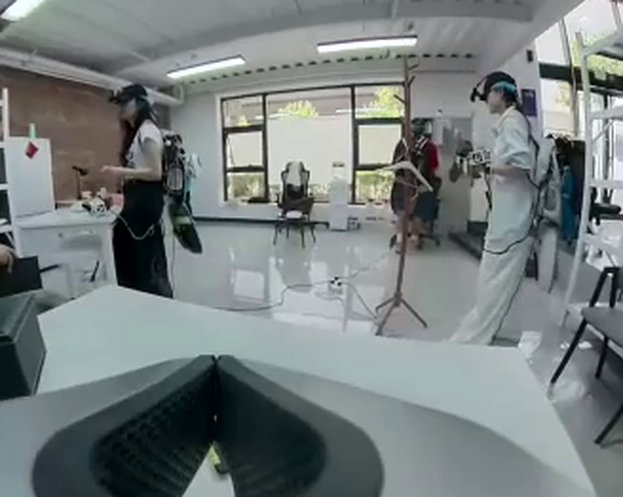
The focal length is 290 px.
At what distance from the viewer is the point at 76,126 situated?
2.954m

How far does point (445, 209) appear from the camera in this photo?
479.5 cm

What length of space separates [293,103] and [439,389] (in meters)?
5.094

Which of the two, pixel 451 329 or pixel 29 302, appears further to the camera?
pixel 451 329

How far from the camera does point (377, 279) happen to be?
2.928 meters

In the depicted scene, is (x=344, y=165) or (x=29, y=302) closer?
(x=29, y=302)

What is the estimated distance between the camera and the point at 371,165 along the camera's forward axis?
16.236 feet

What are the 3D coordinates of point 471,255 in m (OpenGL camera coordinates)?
(2.131, -0.108, -3.840)

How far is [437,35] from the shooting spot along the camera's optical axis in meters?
3.479

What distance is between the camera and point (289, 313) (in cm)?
218.4

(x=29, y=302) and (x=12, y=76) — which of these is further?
(x=12, y=76)

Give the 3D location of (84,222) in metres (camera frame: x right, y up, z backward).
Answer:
(-1.256, 0.129, -1.278)

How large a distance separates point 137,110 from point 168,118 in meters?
4.047

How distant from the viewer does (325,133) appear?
4.820 m

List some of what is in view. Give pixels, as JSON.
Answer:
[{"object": "knife", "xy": [219, 465]}]

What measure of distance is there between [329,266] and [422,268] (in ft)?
3.428

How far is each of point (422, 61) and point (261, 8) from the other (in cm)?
290.7

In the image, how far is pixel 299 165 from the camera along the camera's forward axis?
486.4 centimetres
